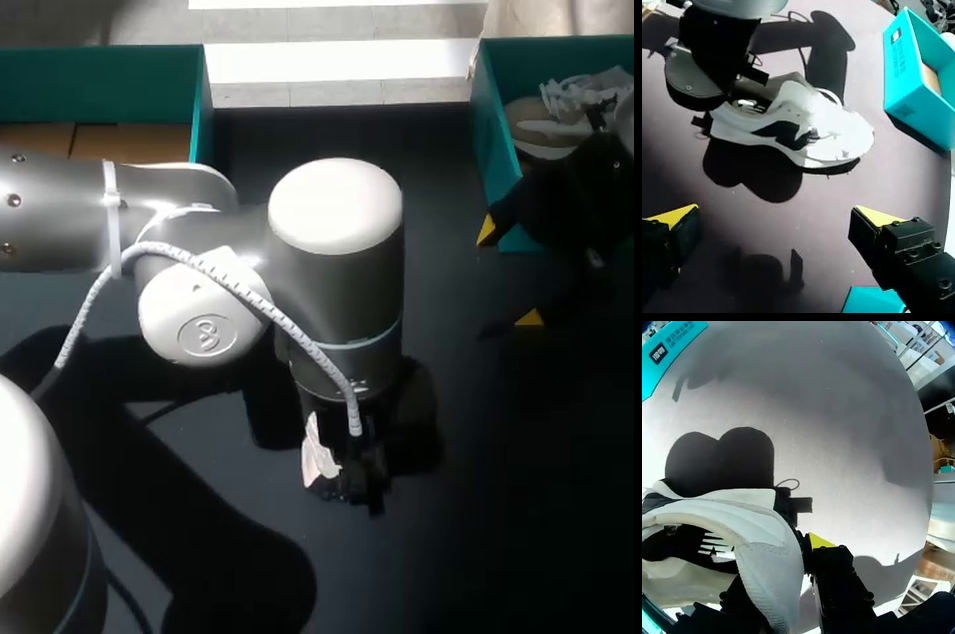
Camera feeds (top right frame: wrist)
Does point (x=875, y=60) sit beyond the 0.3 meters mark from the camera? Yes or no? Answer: yes
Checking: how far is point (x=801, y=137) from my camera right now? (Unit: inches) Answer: roughly 12.3 inches
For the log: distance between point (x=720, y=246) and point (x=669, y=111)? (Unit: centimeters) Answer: roughly 24.5 centimeters
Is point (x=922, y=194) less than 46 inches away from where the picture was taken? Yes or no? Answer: yes
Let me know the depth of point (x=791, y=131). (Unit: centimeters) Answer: roughly 29.9 centimeters
